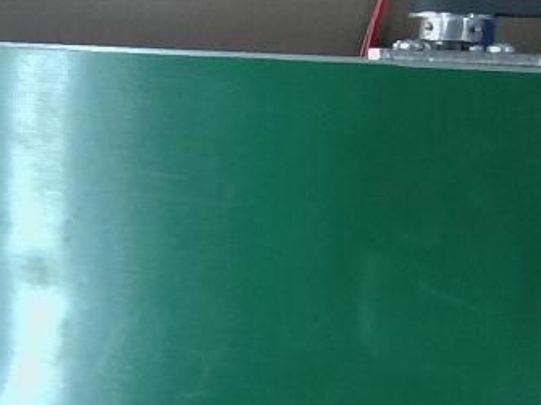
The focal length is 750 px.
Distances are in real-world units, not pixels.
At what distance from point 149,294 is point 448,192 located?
9.5 centimetres

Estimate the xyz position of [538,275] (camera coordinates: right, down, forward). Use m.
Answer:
(0.075, 0.020, 0.215)

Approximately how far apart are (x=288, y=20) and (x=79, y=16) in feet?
0.27

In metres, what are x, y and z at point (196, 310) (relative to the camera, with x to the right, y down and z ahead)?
(-0.023, 0.033, 0.231)

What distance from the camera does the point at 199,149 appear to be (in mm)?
221

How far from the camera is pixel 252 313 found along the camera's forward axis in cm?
22.9

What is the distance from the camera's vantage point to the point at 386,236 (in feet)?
0.72

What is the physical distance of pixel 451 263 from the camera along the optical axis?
218 mm

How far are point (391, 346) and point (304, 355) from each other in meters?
0.03

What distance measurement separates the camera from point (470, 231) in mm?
215

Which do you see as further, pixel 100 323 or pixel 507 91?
pixel 100 323

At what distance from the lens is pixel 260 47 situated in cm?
28.0

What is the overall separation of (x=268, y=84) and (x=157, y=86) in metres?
0.03

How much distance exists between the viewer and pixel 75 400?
242mm

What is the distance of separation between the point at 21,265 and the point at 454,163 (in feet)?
0.45

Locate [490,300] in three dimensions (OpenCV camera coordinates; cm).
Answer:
(6.2, 2.8, 21.8)

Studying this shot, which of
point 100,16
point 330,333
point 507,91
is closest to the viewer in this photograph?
point 507,91

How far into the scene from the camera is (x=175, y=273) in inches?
9.04

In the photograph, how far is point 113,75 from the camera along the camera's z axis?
0.22 m

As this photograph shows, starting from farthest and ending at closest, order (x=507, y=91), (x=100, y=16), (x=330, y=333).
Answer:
1. (x=100, y=16)
2. (x=330, y=333)
3. (x=507, y=91)

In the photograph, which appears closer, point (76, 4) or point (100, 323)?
point (100, 323)

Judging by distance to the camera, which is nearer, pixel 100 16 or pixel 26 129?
pixel 26 129

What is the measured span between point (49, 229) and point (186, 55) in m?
0.07
